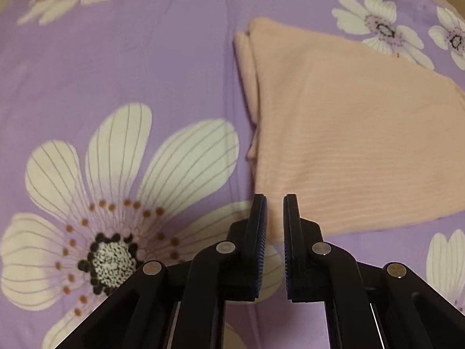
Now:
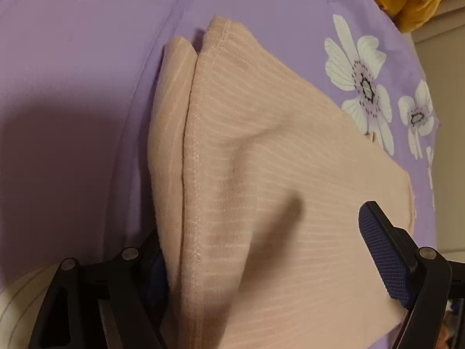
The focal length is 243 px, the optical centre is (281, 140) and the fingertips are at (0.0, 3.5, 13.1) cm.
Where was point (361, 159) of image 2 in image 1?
[384, 66]
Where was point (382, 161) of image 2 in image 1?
[411, 69]
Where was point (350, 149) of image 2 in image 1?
[368, 61]
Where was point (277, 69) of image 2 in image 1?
[295, 31]
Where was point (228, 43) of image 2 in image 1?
[261, 27]
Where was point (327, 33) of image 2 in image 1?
[332, 6]
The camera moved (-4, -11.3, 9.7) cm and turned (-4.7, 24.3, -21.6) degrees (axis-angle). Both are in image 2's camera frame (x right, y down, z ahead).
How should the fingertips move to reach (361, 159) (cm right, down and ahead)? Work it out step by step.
Same point in image 1: (384, 66)
Lens distortion: large, but it has little effect on this depth
With the camera's turn undone = (384, 66) rotated by (4.7, -24.3, 21.6) degrees = (300, 74)
Shift in y = 74 − 159 = -85 px
Pixels from centre = 74 − 140 = -66 px
Depth = (focal length × move down − pixels from centre × move ahead) ÷ shift = (243 × (-11.3) − (-66) × 9.7) ÷ (-85) = (-2745.9 − (-640.2)) ÷ (-85) = -2105.7 ÷ (-85) = 24.8 cm
Right of the camera ≈ 8.6 cm
Down from the camera ≈ 2.0 cm
Offset = (right, down, depth) − fingertips = (8.6, 2.0, 24.8) − (0.0, 3.5, 13.1) = (8.6, -1.5, 11.7) cm
Is that point where the fingertips would close? no
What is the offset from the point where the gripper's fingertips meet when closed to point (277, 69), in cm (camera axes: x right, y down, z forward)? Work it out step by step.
Same point in image 1: (295, 31)
Lens distortion: too large to triangulate
Depth by eye ≈ 16.2 cm
Right of the camera = (x − centre x) × depth ÷ focal length = (277 − 281) × 16.2 ÷ 243 = -0.3 cm
Down from the camera = (y − centre y) × depth ÷ focal length = (69 − 140) × 16.2 ÷ 243 = -4.7 cm
Offset = (right, down, depth) − fingertips = (-0.3, -4.7, 16.2) − (0.0, 3.5, 13.1) = (-0.3, -8.2, 3.1) cm
Is that point where the fingertips would close? no
